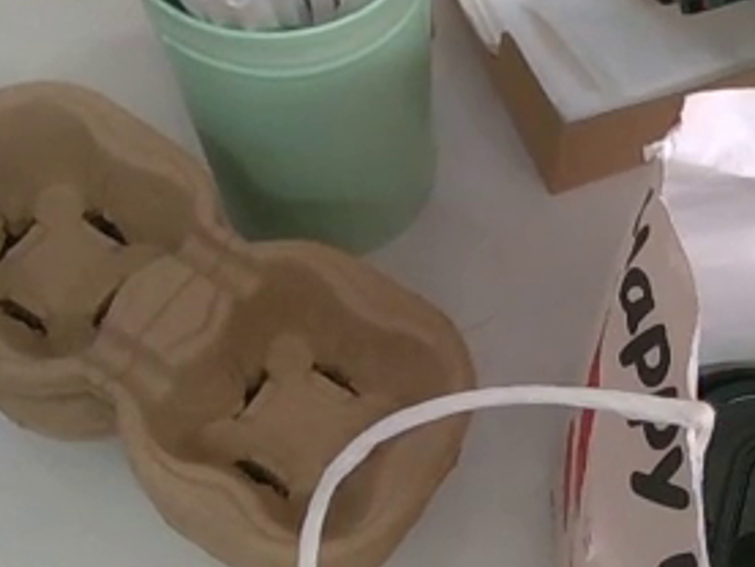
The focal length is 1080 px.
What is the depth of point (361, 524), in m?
0.35
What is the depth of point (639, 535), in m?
0.21
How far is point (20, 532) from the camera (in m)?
0.43
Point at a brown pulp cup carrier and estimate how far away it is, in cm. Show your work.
Pixel: (44, 249)
Endpoints: (71, 438), (222, 215)
Span in the image = √((222 − 71)² + (438 − 215)²) = 269 px
Actual span ≈ 10.2 cm
Distance from the camera = focal length × actual span / span in the image = 1080 × 10.2 / 269 = 41.0 cm
